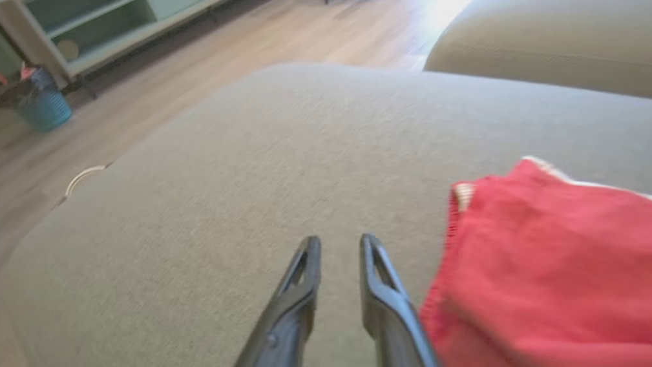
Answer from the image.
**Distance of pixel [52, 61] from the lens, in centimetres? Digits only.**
170.1

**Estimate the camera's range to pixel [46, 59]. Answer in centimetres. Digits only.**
170.2

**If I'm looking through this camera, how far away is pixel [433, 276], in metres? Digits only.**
0.190

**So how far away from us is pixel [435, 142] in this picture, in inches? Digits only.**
11.2

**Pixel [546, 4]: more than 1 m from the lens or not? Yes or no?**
No.

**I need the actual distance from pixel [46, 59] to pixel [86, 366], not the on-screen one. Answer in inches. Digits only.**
82.5

